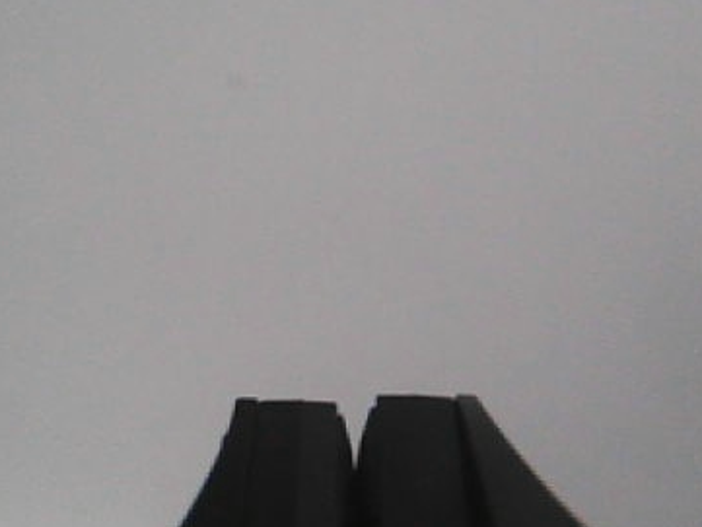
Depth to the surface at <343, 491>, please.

Around 9.5 cm

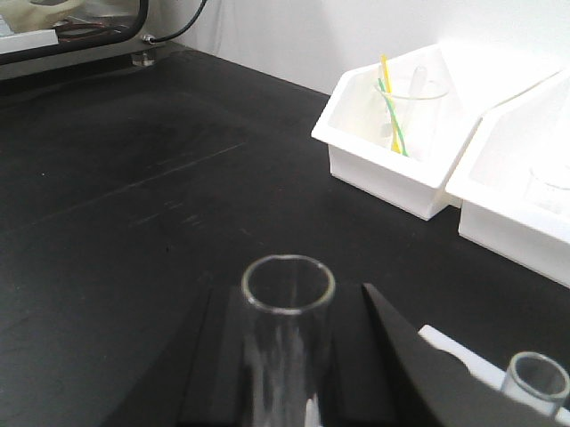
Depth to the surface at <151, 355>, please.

Around 33.0 cm

